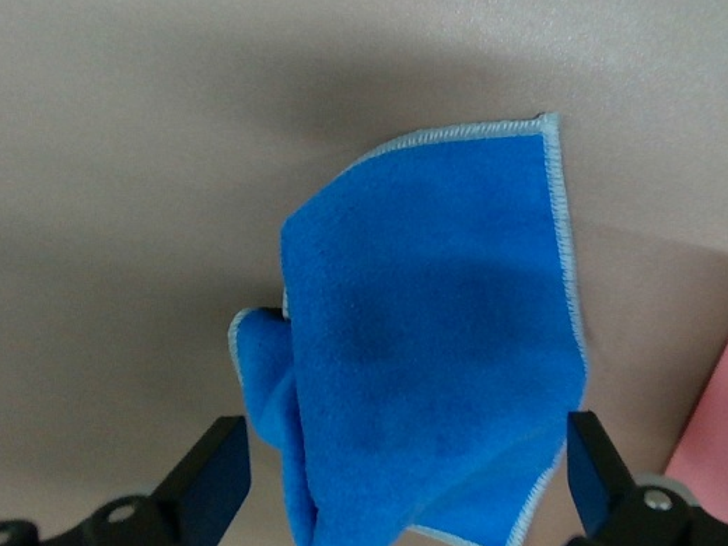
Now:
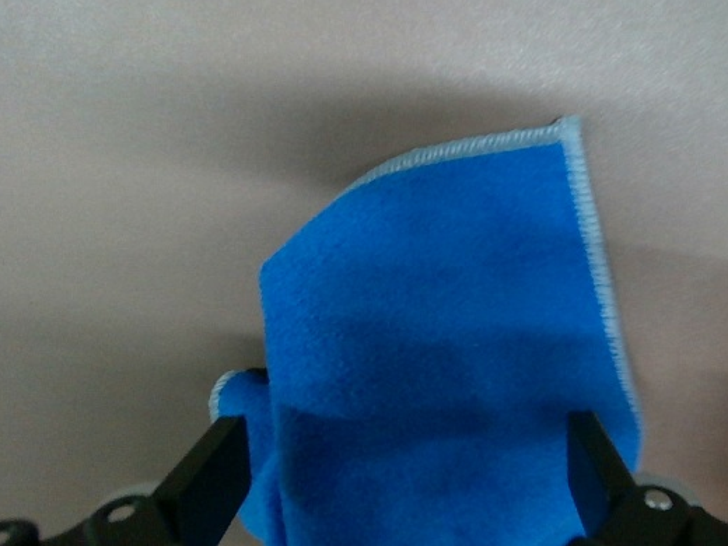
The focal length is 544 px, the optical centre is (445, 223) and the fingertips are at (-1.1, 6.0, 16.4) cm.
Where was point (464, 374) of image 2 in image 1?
[449, 319]
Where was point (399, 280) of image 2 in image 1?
[400, 240]
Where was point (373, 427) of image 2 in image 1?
[376, 357]
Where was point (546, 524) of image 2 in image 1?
[507, 438]
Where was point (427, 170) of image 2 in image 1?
[428, 149]
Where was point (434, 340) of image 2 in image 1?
[426, 291]
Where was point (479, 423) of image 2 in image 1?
[459, 358]
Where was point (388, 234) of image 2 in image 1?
[393, 201]
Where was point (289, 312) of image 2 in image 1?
[310, 261]
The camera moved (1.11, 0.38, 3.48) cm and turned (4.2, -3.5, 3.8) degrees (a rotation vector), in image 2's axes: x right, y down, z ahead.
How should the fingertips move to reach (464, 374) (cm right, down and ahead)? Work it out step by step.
Same point in image 1: (449, 319)
Lens distortion: small
With the camera's turn undone = (449, 319) rotated by (-4.2, 3.5, -3.8) degrees = (490, 359)
Shift in x = 490 - 464 = 26 px
Pixels from centre = 490 - 445 = 45 px
Depth = (focal length · move right - pixels from centre · move ahead) / shift = (544 · 1.11 - 45 · 3.48) / 26 = (603.84 - 156.6) / 26 = 447.24 / 26 = 17.2 cm
Right of the camera = (x - centre x) · depth / focal length = (464 - 445) · 17.2 / 544 = 0.6 cm
Down from the camera = (y - centre y) · depth / focal length = (374 - 223) · 17.2 / 544 = 4.8 cm
Offset = (right, down, depth) - fingertips = (0.6, 4.8, 17.2) - (-1.1, 6.0, 16.4) = (1.7, -1.2, 0.8) cm
Between the fingers? maybe
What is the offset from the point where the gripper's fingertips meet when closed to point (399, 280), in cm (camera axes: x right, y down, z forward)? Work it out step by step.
Same point in image 1: (400, 240)
Lens distortion: small
With the camera's turn undone = (400, 240) rotated by (-4.2, 3.5, -3.8) degrees = (436, 282)
Shift in x = 436 - 399 = 37 px
Pixels from centre = 436 - 445 = -9 px
Depth = (focal length · move right - pixels from centre · move ahead) / shift = (544 · 1.11 - (-9) · 3.48) / 37 = (603.84 - (-31.32)) / 37 = 635.16 / 37 = 17.2 cm
Right of the camera = (x - centre x) · depth / focal length = (399 - 445) · 17.2 / 544 = -1.5 cm
Down from the camera = (y - centre y) · depth / focal length = (280 - 223) · 17.2 / 544 = 1.8 cm
Offset = (right, down, depth) - fingertips = (-1.5, 1.8, 17.2) - (-1.1, 6.0, 16.4) = (-0.4, -4.2, 0.8) cm
Between the fingers? no
